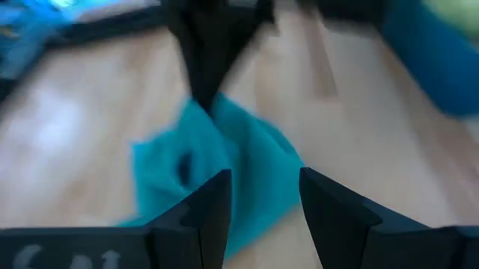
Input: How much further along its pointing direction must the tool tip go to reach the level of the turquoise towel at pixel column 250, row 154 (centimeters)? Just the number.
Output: 8.4
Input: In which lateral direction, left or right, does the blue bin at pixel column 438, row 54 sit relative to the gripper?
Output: right
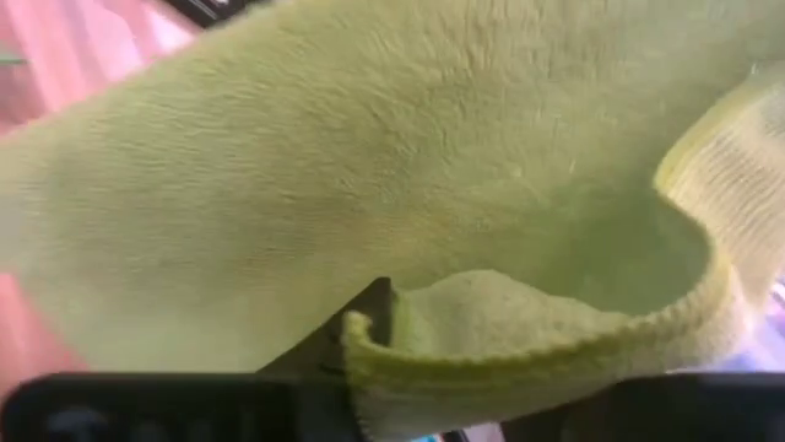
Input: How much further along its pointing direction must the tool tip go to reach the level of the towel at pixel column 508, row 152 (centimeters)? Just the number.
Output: 3.2
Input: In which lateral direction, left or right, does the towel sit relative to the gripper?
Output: right
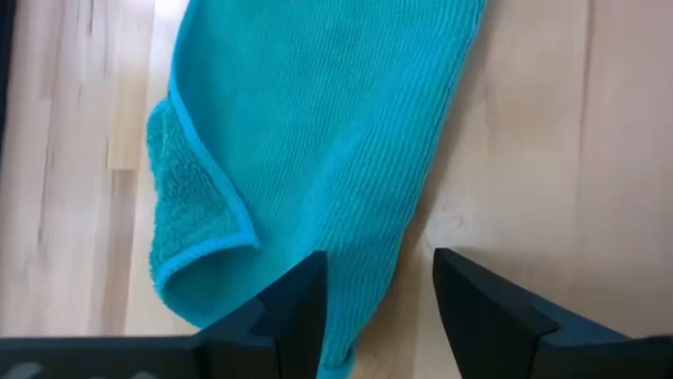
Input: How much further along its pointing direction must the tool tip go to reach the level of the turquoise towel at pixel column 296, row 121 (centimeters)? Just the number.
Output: 5.0
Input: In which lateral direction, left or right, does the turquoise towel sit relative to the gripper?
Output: left
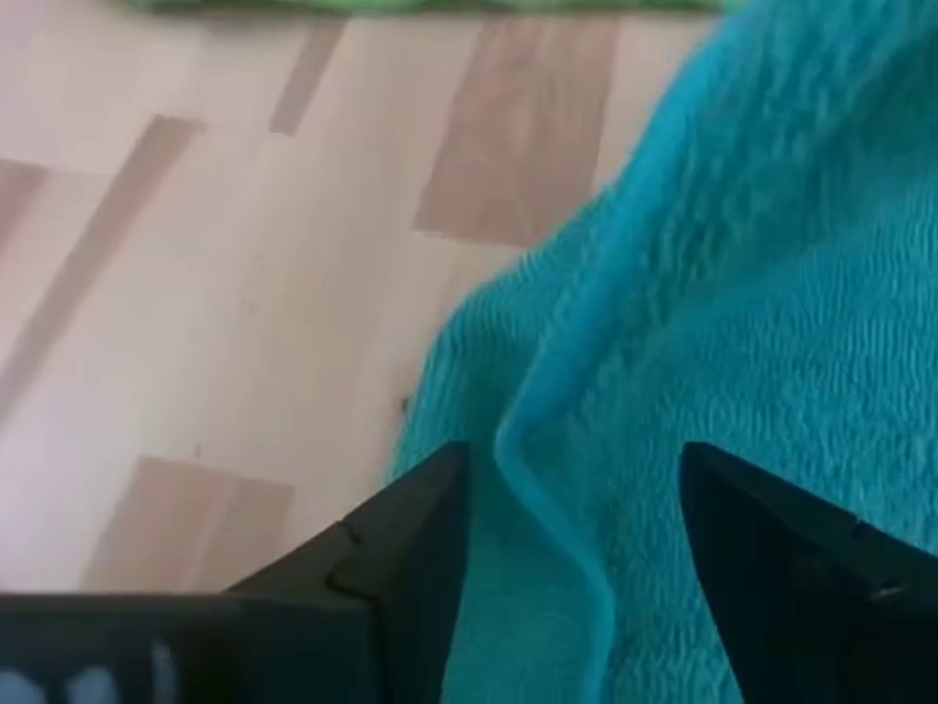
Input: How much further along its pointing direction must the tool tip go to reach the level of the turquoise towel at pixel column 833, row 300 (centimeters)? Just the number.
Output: 6.1
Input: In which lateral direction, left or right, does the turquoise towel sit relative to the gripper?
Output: right
